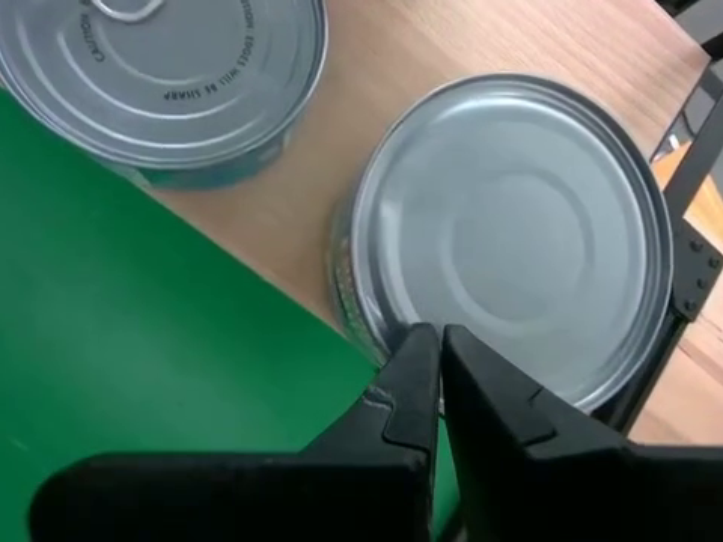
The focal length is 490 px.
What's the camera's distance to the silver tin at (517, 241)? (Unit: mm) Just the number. 134
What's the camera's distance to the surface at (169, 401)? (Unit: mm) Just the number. 295
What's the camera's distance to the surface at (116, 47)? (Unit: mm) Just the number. 129
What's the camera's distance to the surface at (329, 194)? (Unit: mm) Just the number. 170
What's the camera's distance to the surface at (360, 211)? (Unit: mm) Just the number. 128
